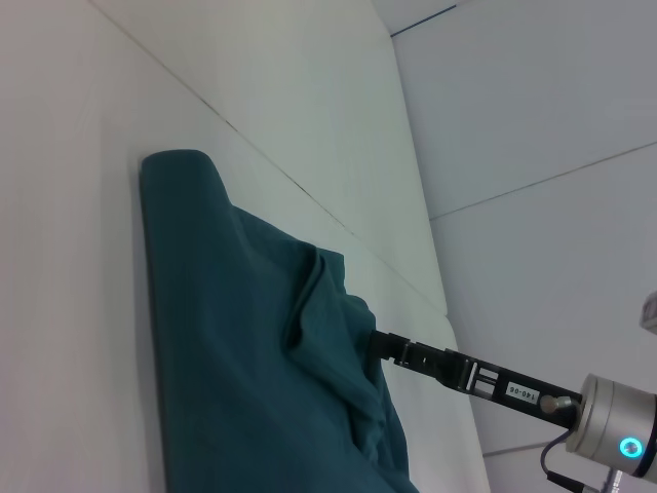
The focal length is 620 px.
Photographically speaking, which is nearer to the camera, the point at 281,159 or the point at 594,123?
the point at 281,159

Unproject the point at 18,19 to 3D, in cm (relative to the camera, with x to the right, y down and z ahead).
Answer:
(-14.8, -11.4, 30.9)

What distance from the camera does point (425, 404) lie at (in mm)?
709

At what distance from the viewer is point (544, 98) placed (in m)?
1.025

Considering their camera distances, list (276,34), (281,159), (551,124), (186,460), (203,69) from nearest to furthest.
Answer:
(186,460) < (203,69) < (281,159) < (276,34) < (551,124)

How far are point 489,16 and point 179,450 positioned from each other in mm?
1025

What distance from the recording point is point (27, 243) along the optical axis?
0.270 m

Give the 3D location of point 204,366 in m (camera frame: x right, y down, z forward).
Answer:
(-0.059, 0.058, 0.315)

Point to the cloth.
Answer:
(354, 349)

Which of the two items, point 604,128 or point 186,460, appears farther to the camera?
point 604,128

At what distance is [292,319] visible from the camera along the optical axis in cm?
40.3

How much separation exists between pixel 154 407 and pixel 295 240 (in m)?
0.166

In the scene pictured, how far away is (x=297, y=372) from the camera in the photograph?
1.292 feet

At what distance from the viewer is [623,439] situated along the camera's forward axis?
1.485ft

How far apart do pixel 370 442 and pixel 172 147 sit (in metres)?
0.243

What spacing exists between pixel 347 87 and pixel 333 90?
0.223 feet

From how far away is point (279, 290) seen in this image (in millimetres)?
411

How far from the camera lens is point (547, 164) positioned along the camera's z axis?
989 millimetres
